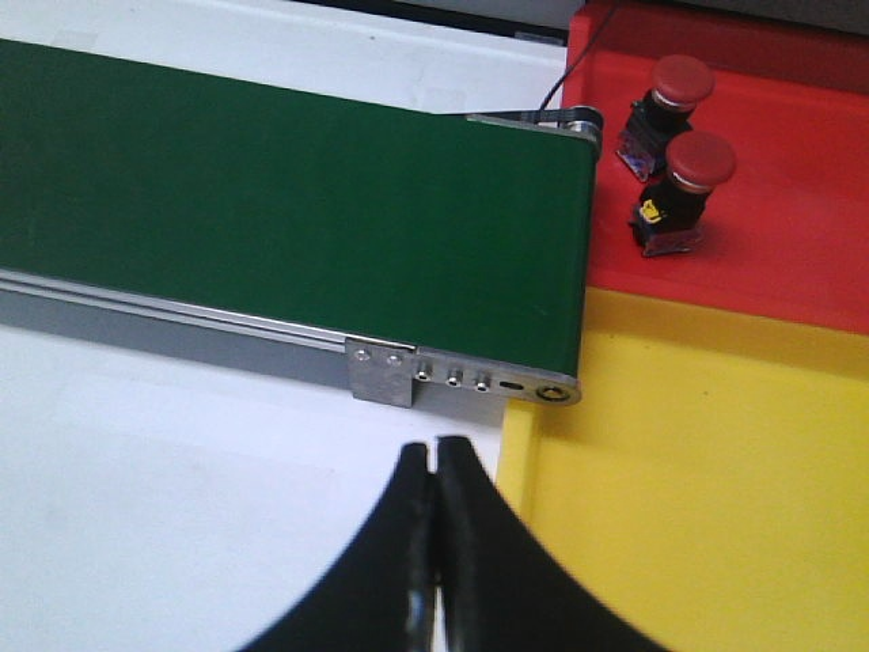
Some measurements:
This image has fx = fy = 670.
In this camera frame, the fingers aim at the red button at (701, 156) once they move up.
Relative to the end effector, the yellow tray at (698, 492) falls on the right.
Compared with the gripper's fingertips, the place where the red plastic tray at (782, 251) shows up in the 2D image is higher.
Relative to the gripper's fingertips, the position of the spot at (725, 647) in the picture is lower.
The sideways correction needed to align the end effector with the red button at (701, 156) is 14 cm right.
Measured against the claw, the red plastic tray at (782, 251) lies right.
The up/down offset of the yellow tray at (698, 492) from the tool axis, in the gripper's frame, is 14 cm down.
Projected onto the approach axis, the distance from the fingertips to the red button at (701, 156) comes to 28 cm.
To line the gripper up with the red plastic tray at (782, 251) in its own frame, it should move 22 cm right and 5 cm down.
